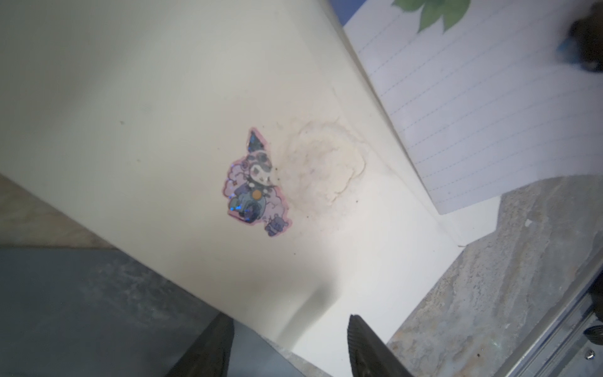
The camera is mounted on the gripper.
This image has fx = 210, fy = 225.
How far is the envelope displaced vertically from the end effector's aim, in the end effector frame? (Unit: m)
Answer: up: 0.076 meters
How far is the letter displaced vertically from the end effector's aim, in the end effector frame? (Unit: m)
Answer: up: 0.079 meters
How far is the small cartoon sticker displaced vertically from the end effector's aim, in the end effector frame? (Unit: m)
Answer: up: 0.054 meters
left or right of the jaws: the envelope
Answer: left
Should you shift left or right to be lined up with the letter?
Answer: right
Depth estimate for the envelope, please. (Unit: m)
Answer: 0.071 meters
